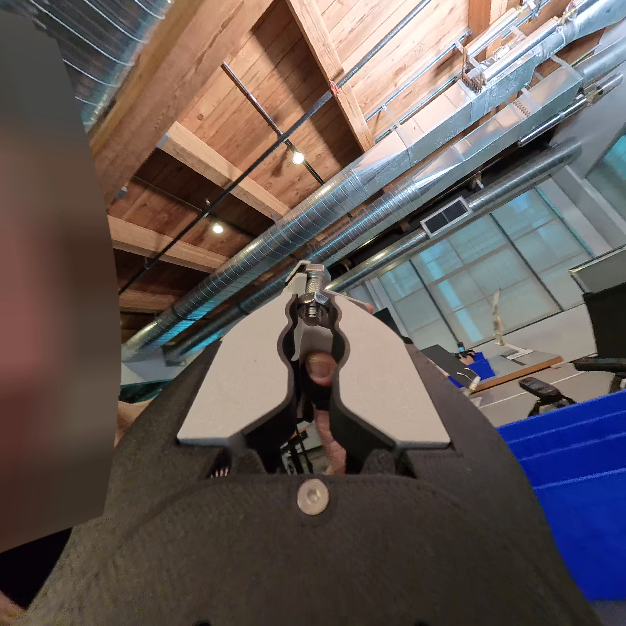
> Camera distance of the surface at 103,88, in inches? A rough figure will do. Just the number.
50
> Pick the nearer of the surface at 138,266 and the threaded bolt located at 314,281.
threaded bolt located at 314,281
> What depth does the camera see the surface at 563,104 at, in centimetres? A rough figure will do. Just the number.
277
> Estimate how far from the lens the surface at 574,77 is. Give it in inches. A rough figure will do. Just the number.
101
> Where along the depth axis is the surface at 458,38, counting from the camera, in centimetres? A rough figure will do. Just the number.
242
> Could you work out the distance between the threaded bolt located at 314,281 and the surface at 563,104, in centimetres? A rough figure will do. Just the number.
431
